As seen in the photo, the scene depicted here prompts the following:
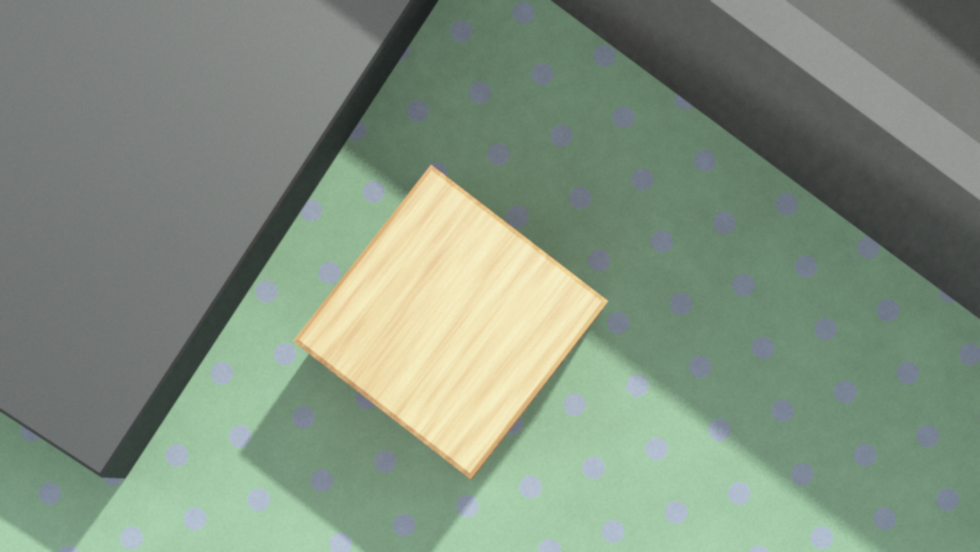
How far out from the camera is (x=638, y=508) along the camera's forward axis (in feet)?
2.162

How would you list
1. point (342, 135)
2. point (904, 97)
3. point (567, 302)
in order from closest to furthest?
point (904, 97), point (567, 302), point (342, 135)

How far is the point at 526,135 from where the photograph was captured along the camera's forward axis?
2.191ft

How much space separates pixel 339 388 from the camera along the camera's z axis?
0.662 meters

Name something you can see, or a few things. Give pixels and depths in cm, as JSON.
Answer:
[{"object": "cube", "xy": [451, 322], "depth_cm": 60.8}]

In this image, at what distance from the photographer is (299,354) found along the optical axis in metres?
0.662

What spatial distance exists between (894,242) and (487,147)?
0.367 ft

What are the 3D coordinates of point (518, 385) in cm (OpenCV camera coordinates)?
(0.7, 2.7, 60.6)

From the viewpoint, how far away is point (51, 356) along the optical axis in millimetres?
619

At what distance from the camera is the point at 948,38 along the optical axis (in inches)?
26.28

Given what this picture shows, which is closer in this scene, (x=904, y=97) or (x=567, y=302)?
(x=904, y=97)

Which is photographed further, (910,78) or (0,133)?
(910,78)

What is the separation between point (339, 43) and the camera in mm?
626

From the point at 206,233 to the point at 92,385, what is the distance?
0.156 ft

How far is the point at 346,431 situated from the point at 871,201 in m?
0.153

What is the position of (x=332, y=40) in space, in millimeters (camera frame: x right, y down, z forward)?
(-40, -60, 626)

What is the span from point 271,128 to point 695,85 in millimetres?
111

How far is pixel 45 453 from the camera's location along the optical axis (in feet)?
2.165
